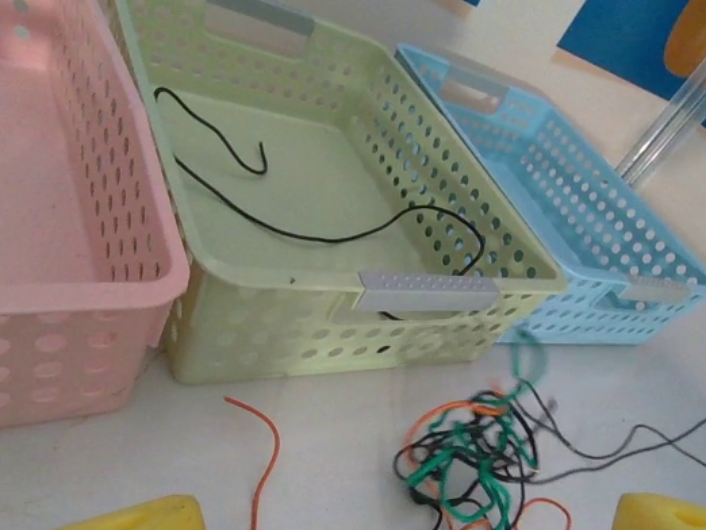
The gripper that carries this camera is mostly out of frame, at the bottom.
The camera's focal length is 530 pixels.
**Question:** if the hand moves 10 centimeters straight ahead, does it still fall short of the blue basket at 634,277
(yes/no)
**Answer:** yes

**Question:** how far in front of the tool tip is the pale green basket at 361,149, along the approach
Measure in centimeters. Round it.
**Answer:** That'd be 41 centimeters.

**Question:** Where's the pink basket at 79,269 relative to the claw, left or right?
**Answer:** Confirmed: left.

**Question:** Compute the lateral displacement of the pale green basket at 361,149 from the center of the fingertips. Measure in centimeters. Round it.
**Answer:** Close to 4 centimeters left.

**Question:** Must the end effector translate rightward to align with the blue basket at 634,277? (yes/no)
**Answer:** yes

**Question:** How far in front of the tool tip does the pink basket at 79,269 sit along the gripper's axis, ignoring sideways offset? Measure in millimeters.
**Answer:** 167 millimeters.

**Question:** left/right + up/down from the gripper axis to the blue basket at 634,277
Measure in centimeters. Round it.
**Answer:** You'd move 15 centimeters right and 5 centimeters down.

